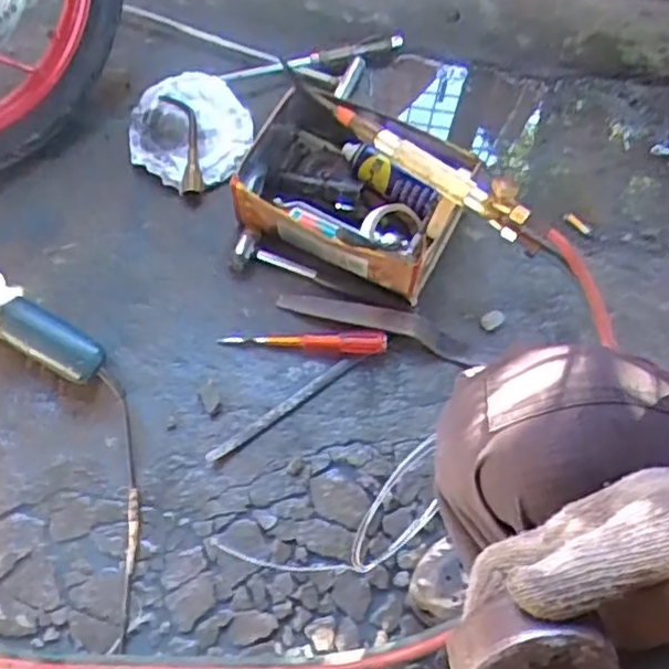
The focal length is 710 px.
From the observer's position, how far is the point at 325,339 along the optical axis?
86.1 cm

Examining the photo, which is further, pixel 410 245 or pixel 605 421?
pixel 410 245

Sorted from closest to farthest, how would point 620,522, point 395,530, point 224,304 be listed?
1. point 620,522
2. point 395,530
3. point 224,304

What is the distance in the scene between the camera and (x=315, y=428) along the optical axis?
0.823 metres

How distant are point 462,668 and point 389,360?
1.859ft

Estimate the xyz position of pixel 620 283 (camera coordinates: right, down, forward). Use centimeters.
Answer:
(36.4, -6.5, 92.6)

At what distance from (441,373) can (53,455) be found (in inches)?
18.05

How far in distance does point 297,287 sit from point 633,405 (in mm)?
575

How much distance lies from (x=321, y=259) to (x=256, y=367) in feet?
0.519

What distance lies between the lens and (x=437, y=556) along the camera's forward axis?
2.401 ft

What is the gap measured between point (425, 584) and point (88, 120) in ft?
2.512

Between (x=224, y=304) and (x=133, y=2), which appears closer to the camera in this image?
(x=224, y=304)

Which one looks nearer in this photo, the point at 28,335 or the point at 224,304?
the point at 28,335

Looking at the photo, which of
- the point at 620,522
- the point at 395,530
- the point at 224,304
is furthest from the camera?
the point at 224,304

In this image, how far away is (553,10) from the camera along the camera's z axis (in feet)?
3.657

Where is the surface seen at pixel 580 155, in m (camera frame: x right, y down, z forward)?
(0.354, -0.259, 1.049)

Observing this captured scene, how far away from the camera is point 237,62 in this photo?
106.9 cm

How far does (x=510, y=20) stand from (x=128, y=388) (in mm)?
832

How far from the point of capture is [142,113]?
0.995m

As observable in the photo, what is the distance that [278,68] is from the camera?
1065mm

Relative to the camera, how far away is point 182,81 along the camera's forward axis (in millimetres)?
1005

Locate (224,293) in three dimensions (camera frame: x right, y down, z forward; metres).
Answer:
(-0.137, -0.051, 0.887)

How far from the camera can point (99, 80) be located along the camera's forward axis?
39.79 inches
